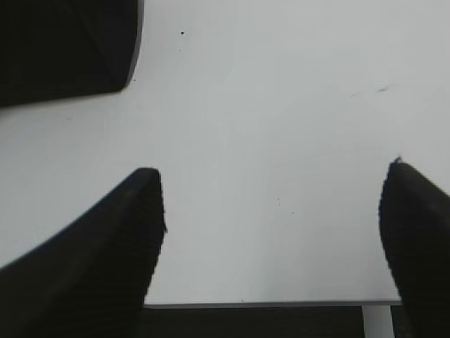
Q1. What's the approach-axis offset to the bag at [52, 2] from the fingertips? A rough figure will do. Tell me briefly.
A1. The approach-axis offset between the TCP and the bag at [52, 2] is 26 cm.

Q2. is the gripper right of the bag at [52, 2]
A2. yes

